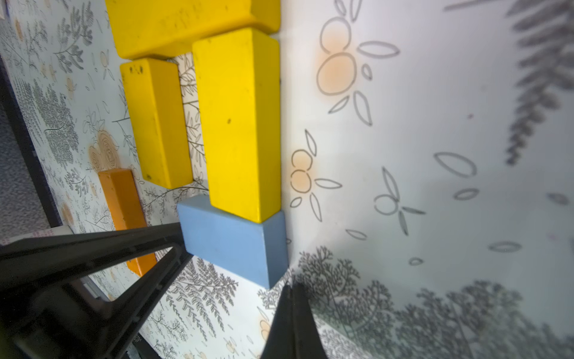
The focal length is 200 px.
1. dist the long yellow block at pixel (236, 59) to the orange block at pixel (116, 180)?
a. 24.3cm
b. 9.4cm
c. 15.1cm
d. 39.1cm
c
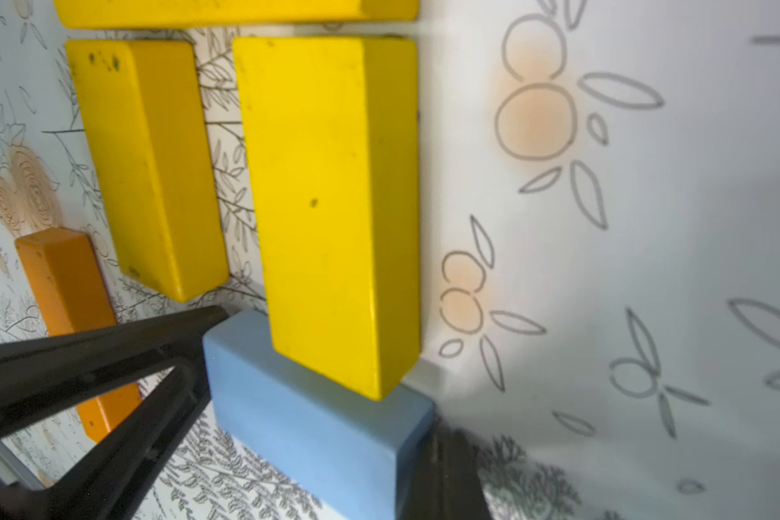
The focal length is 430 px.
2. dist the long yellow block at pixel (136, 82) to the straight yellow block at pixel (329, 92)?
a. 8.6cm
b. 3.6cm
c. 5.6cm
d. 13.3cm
c
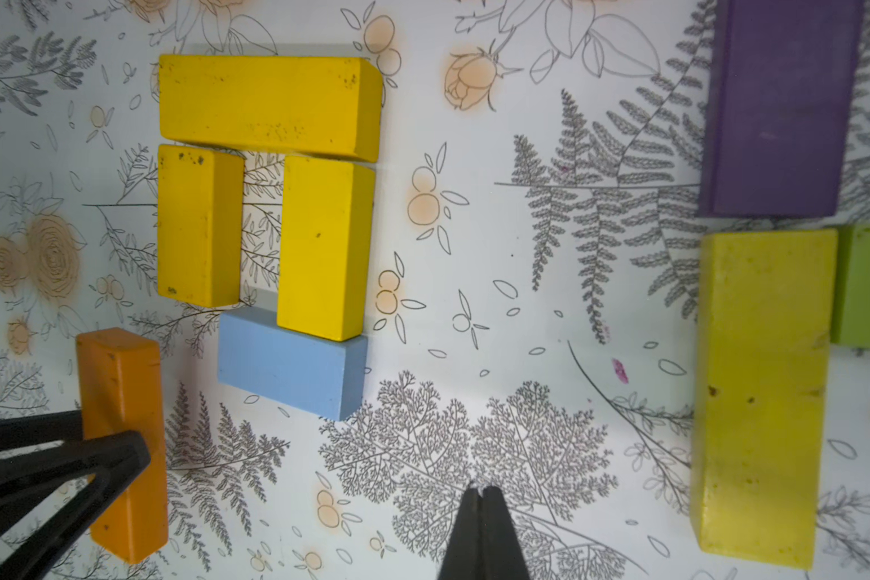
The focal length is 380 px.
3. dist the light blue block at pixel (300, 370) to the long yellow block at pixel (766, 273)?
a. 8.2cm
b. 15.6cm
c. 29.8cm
b
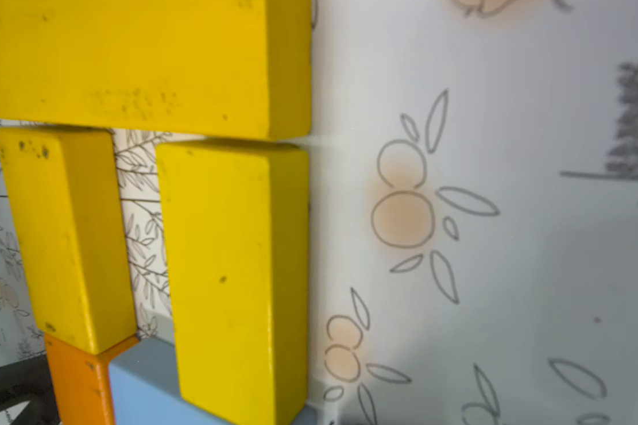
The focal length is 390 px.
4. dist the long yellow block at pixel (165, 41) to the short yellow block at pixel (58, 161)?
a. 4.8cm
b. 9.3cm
a
